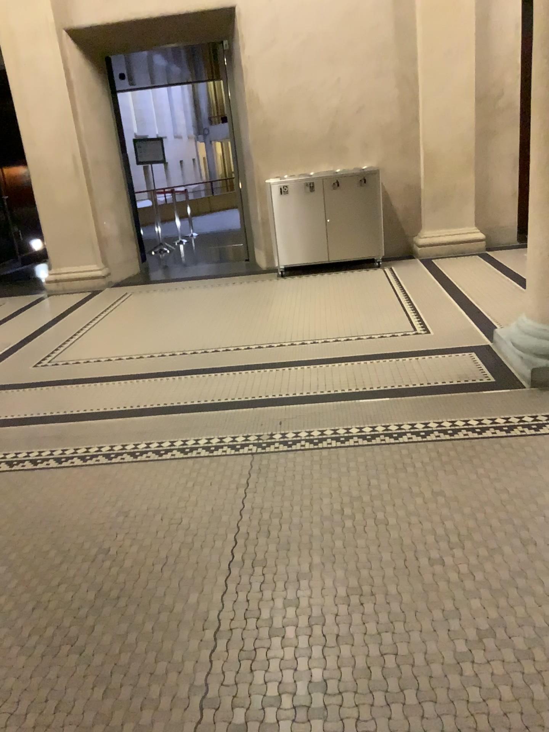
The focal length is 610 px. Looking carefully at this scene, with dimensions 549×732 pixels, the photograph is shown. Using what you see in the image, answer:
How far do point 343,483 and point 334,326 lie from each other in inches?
90.3

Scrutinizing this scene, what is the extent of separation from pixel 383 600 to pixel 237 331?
3.12 meters

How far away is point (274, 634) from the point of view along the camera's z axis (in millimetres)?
1779

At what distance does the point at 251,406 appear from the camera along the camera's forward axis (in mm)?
3400

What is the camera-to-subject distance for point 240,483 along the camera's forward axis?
2629mm

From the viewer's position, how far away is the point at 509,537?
6.81 feet

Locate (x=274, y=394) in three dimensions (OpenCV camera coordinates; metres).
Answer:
(0.01, 0.21, 3.51)

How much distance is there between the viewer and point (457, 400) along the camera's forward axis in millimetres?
3176

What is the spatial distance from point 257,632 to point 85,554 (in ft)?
2.56

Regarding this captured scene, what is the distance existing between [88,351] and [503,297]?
3.20 m

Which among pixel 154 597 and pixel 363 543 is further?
pixel 363 543

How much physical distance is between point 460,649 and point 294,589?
53 cm

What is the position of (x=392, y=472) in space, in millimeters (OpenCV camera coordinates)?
(498, 479, 2568)

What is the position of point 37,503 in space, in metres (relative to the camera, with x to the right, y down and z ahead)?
(-1.02, 0.63, 2.64)

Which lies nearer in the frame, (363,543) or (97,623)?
(97,623)

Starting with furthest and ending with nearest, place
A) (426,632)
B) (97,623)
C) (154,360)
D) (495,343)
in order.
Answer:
(154,360)
(495,343)
(97,623)
(426,632)

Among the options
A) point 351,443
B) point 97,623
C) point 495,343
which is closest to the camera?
point 97,623

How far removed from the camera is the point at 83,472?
2.88m

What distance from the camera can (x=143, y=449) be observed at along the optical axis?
9.97 feet

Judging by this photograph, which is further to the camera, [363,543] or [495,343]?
[495,343]

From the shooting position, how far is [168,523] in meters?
2.38

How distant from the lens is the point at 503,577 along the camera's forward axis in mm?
1900

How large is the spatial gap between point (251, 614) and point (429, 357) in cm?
234
